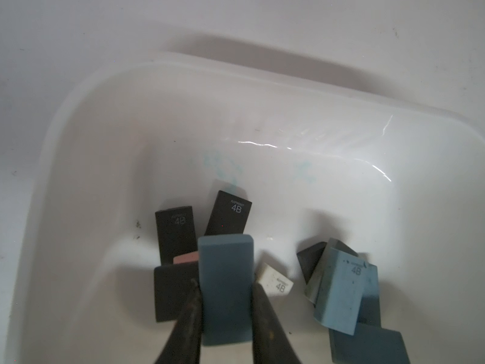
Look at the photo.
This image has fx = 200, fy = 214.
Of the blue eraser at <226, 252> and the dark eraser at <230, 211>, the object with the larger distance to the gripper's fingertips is the dark eraser.
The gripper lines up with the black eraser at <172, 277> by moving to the left.
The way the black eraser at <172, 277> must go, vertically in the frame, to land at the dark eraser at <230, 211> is up.
